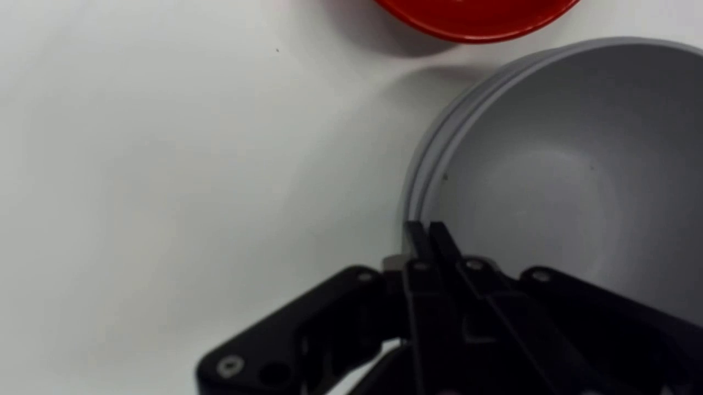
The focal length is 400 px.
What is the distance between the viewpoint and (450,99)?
0.253 m

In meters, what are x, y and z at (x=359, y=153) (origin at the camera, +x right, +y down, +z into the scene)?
(0.004, -0.028, 0.251)

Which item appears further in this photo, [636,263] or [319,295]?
[636,263]

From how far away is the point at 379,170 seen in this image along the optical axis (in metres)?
0.256

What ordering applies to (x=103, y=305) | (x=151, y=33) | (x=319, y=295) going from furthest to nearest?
1. (x=103, y=305)
2. (x=151, y=33)
3. (x=319, y=295)

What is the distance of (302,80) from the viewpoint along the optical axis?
0.769 ft

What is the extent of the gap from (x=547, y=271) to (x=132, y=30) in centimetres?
22.7

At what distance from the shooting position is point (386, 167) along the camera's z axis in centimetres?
25.7

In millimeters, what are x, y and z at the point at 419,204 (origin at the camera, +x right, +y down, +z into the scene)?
(28, 3, 168)

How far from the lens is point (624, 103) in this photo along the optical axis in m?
0.198

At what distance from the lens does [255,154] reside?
240 mm

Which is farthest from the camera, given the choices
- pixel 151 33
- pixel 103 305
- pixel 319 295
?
pixel 103 305

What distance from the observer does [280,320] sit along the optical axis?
0.099 metres

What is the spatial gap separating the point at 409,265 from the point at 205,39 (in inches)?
6.87

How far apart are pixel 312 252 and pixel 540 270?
0.165 metres

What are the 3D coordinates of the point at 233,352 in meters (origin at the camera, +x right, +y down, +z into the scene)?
(-0.026, 0.034, 0.088)

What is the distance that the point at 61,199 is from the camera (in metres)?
0.229

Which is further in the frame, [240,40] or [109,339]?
[109,339]

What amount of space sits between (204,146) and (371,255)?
0.413ft

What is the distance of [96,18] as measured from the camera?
210 mm

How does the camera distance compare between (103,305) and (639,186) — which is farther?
(103,305)

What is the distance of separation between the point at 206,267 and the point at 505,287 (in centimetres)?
19.7

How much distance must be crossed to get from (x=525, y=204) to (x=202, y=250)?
0.195 meters
